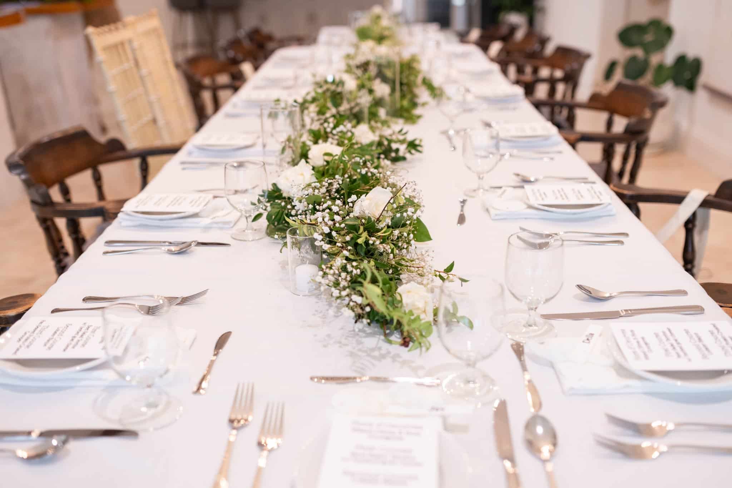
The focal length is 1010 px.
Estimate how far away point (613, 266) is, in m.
1.634
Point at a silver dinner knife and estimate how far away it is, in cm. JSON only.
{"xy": [627, 312], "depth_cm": 147.4}
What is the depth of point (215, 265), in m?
1.679
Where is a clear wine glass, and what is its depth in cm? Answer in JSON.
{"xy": [143, 358], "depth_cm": 126.9}
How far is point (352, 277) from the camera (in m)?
1.449
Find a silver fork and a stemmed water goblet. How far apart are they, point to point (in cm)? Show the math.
Silver fork: at (137, 306), depth ~ 139.7 cm
Stemmed water goblet: at (470, 332), depth ~ 127.2 cm
Gap across the image ~ 45.0 cm
Depth gap = 139.7 - 127.2 = 12.5 cm
Straight-line distance = sqrt(gap across the image**2 + depth gap**2) = sqrt(45.0**2 + 12.5**2) = 46.7 cm
